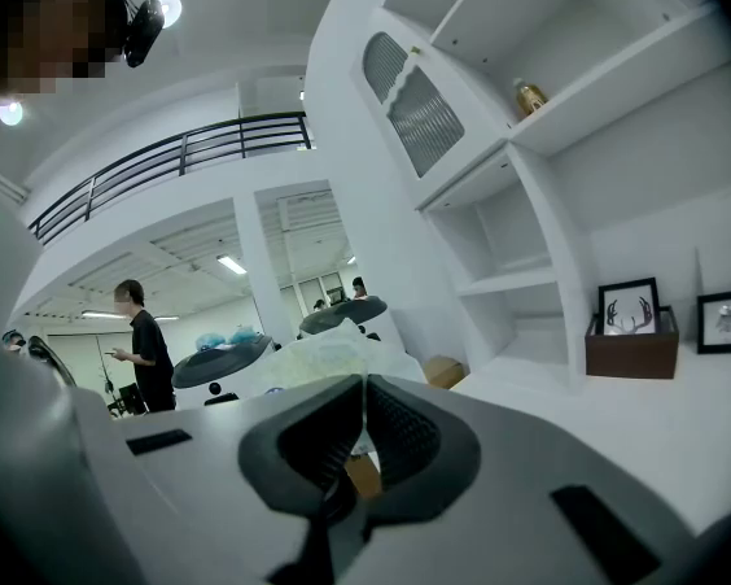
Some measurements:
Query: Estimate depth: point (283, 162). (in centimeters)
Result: 171.7 cm
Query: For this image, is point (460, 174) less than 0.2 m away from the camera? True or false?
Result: false
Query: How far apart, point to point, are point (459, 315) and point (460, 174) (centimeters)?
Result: 35.9 cm
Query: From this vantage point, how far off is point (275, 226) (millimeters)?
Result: 2711 mm
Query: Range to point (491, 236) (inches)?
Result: 22.0 in
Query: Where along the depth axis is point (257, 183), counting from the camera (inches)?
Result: 64.1 in
